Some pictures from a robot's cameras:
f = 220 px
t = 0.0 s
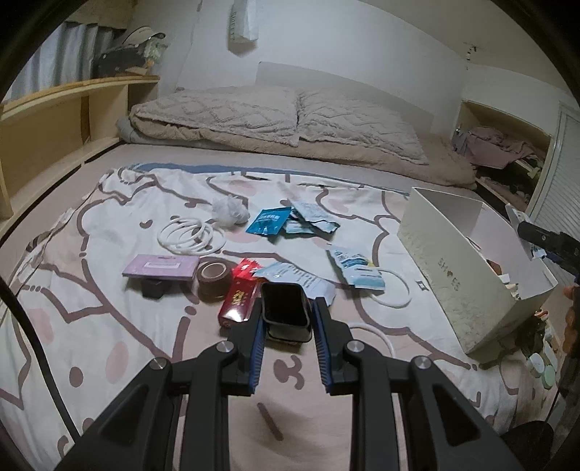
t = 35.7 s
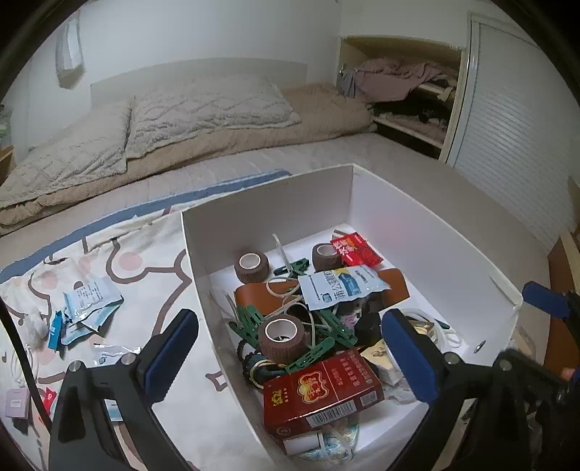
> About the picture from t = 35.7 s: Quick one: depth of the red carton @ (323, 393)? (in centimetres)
13.5 cm.
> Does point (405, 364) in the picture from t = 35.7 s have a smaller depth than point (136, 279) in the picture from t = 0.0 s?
Yes.
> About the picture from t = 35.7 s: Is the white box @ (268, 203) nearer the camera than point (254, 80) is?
Yes.
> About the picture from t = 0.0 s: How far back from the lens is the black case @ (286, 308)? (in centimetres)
11.0 cm.
